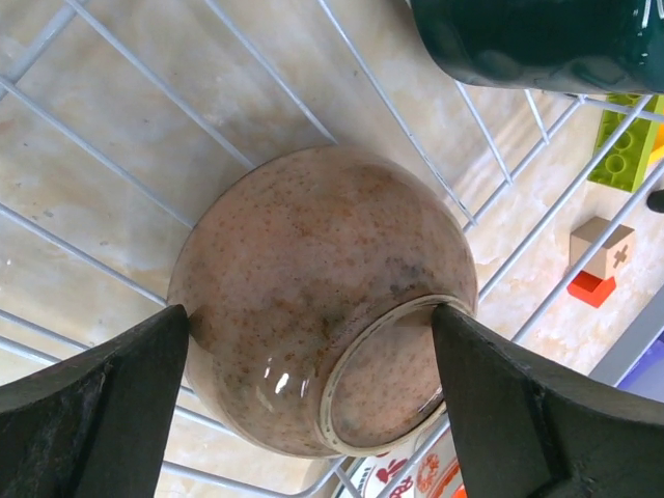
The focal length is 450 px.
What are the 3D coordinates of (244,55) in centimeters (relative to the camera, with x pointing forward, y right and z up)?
(17.4, -3.4, 7.5)

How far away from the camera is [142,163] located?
0.560 ft

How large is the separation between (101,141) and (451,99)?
167 millimetres

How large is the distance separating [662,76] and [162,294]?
19.4cm

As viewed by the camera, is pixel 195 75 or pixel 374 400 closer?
pixel 374 400

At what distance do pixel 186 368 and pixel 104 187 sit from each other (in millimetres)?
75

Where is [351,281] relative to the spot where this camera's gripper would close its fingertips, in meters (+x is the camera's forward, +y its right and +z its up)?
(-0.022, 0.012, 0.012)

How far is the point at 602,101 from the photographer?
282mm

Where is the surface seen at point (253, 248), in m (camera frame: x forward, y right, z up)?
(0.133, -0.023, 0.000)

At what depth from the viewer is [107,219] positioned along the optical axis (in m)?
0.172

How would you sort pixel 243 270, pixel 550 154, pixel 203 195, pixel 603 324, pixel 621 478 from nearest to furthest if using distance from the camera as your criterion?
pixel 621 478
pixel 243 270
pixel 203 195
pixel 550 154
pixel 603 324

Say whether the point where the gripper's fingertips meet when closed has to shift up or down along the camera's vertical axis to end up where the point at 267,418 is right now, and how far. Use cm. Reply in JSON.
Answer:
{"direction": "down", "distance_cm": 2.8}

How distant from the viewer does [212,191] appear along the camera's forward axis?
0.188 metres

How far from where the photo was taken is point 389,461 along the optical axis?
1.083 feet

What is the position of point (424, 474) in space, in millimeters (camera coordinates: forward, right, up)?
(296, 62, -150)

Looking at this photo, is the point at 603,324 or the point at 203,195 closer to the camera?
the point at 203,195

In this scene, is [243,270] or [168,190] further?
[168,190]

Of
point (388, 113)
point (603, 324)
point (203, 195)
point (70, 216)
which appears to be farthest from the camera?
point (603, 324)

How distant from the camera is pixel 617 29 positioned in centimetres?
12.0

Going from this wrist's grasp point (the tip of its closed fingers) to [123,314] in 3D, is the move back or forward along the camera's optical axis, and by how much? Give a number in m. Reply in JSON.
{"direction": "forward", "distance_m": 0.041}

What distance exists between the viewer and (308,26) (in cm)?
18.1

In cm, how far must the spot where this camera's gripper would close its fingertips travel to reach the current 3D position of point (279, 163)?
5.2

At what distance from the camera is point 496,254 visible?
0.303 meters

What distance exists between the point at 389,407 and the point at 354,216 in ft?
0.200

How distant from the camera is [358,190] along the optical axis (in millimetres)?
140

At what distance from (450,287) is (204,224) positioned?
0.083 meters
